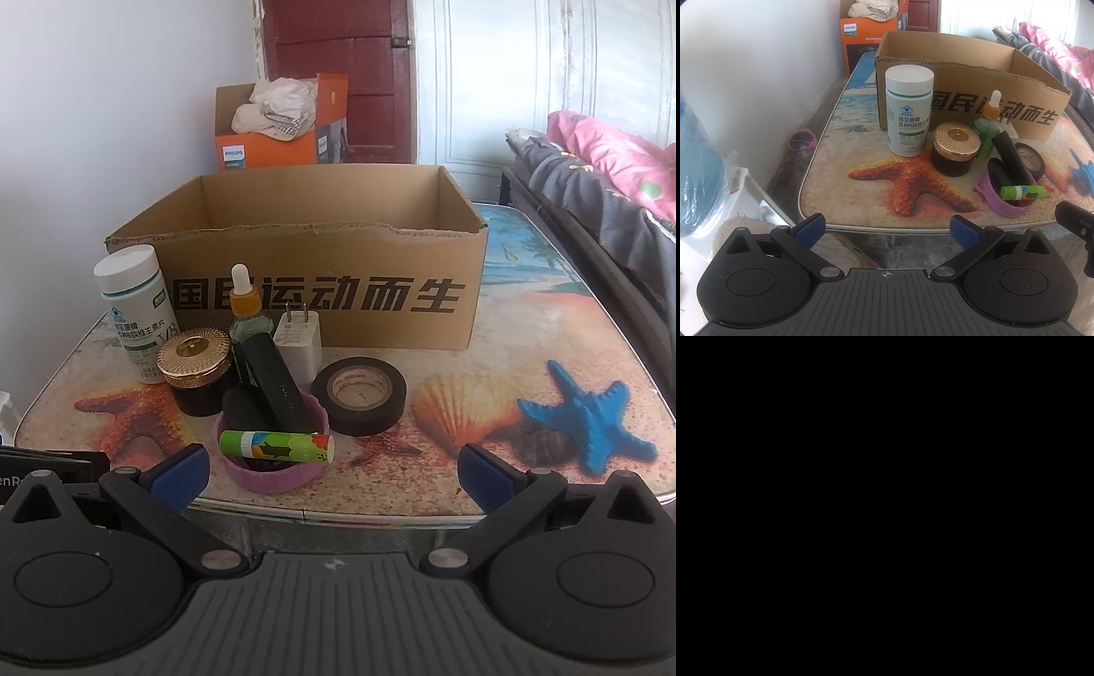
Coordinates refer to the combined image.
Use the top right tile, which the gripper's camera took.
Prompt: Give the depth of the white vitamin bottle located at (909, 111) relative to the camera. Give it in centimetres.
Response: approx. 19.3 cm

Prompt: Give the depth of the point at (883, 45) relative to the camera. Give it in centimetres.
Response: approx. 24.6 cm

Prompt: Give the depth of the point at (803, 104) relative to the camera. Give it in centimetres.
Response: approx. 102.7 cm

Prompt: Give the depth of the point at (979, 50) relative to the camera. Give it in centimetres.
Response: approx. 33.4 cm

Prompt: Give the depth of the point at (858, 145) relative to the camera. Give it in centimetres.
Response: approx. 26.8 cm

